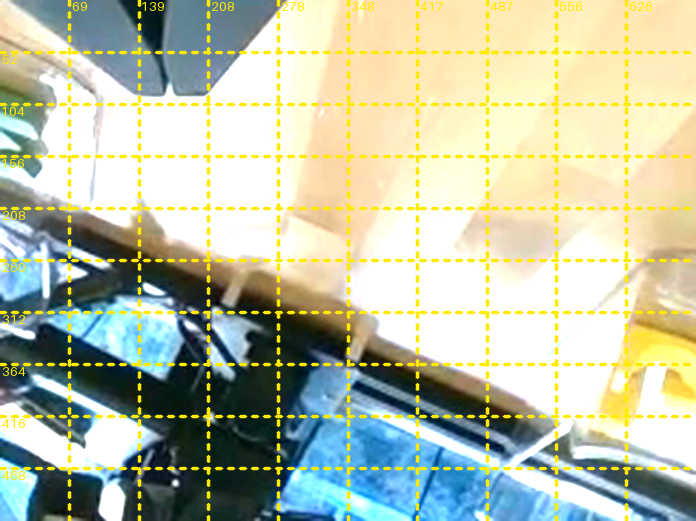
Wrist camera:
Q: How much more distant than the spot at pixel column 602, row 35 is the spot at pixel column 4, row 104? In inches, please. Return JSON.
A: {"value_in": 9.6}
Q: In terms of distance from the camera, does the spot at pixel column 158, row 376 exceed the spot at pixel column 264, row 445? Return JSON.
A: {"value": true}
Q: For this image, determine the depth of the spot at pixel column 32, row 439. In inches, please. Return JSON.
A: {"value_in": 55.3}
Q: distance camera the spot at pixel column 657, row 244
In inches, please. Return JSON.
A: {"value_in": 18.2}
